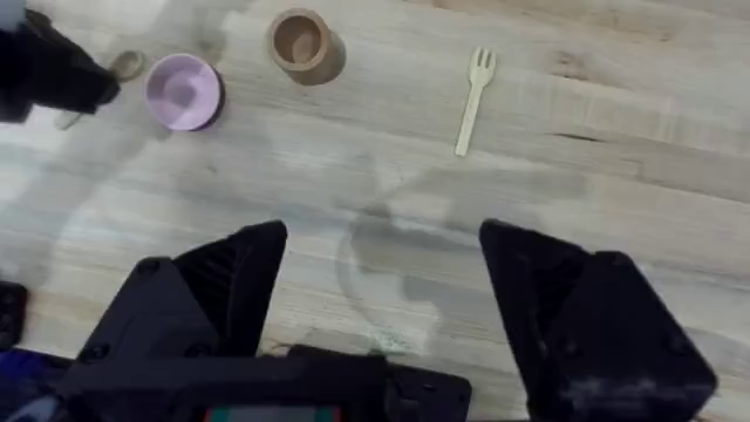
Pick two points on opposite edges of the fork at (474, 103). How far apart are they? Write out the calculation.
Real size ≈ 11.4 cm
Opposite edges: (464, 156), (486, 48)
Size in the image = √((486 - 464)² + (156 - 48)²) = 110 px
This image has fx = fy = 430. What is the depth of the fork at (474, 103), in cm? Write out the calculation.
Depth = focal length · real size / size in the image = 430 · 11.4 / 110 = 44.6 cm
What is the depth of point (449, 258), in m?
0.458
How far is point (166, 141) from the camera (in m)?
0.459
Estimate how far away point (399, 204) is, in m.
0.456
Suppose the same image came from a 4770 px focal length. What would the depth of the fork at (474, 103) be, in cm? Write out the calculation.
Depth = focal length · real size / size in the image = 4770 · 11.4 / 110 = 494.3 cm
